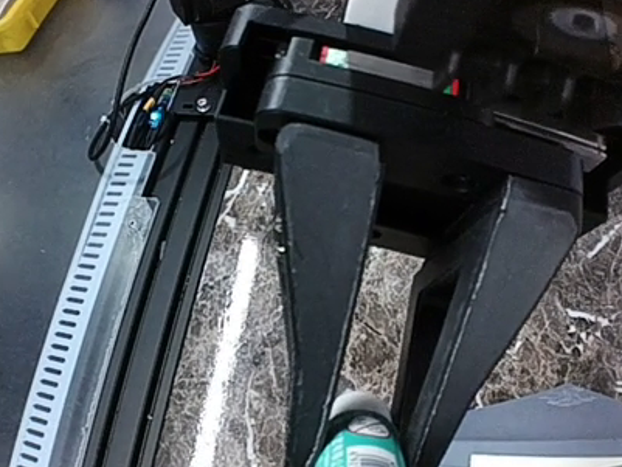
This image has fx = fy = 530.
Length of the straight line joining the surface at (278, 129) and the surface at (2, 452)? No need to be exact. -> 42 centimeters
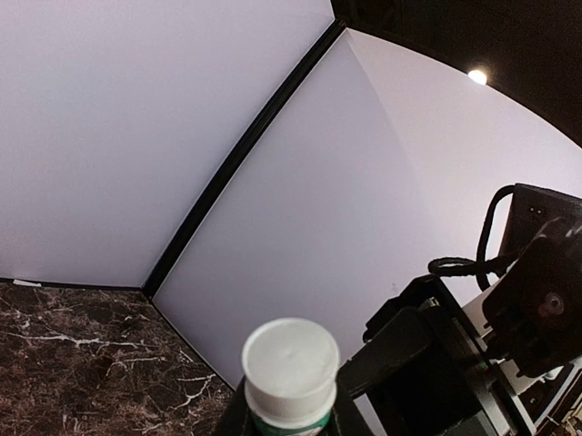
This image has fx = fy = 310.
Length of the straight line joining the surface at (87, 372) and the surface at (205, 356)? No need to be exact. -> 39 centimeters
